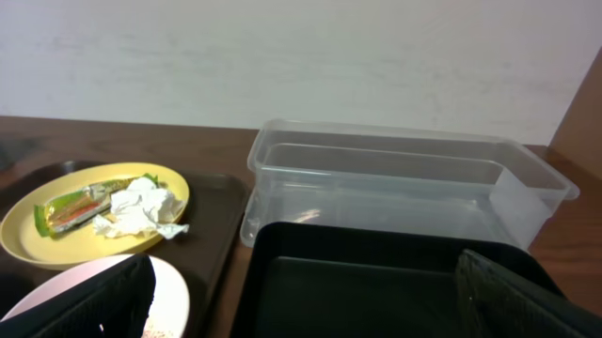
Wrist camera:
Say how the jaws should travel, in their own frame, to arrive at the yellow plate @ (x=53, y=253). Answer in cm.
It's 24.6 cm left, 13.3 cm down and 16.5 cm forward in the gripper's frame.
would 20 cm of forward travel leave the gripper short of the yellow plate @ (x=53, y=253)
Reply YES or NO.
NO
